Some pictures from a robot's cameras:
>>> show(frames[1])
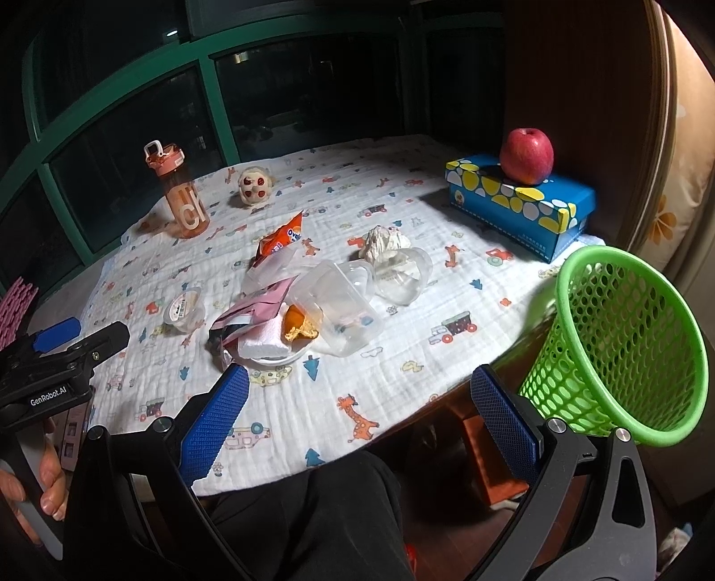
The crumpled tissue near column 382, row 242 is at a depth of 33.8cm.
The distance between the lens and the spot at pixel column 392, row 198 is 50.8cm.
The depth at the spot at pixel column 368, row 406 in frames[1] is 23.0cm.
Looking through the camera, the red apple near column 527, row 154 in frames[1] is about 28.5cm away.
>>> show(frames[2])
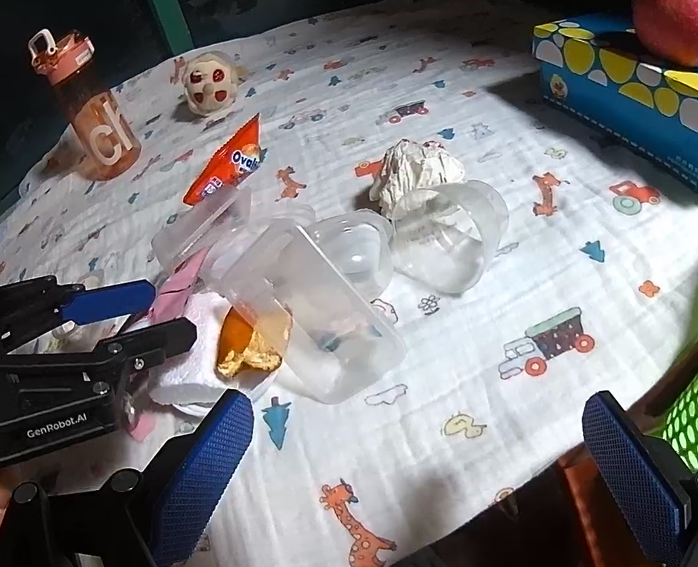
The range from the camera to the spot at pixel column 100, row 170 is 48.2cm.
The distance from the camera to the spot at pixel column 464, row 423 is 18.4cm.
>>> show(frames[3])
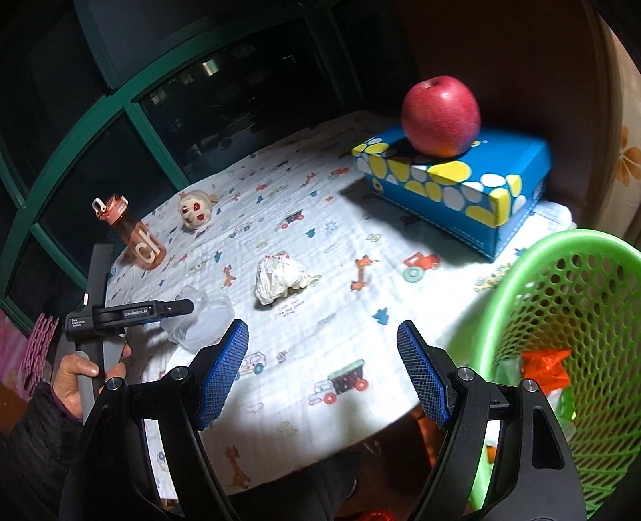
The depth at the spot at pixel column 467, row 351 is 16.5cm.
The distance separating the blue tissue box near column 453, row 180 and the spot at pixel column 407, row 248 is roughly 10.2cm.
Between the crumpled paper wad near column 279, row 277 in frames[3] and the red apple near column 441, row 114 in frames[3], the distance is 23.1cm.
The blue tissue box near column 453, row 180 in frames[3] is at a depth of 18.8cm.
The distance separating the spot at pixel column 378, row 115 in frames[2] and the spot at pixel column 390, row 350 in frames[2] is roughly 27.2cm.
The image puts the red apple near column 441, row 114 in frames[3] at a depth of 17.6cm.
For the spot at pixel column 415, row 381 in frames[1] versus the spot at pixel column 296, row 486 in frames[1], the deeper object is the spot at pixel column 296, row 486 in frames[1].
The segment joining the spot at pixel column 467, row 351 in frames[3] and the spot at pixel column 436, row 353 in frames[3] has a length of 11.3cm.
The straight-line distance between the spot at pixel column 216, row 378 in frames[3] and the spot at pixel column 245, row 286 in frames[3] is 27.3cm.
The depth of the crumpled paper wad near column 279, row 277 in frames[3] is 26.2cm.
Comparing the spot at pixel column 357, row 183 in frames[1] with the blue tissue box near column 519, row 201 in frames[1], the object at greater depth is the spot at pixel column 357, row 183 in frames[1].
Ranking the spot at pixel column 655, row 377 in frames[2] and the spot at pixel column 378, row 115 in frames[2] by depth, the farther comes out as the spot at pixel column 378, row 115 in frames[2].
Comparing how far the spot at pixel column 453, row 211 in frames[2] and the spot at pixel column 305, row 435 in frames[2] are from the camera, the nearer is the spot at pixel column 305, row 435 in frames[2].
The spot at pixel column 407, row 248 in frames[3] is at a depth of 27.1cm.
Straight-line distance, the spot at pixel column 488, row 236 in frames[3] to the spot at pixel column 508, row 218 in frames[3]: 2.7cm.
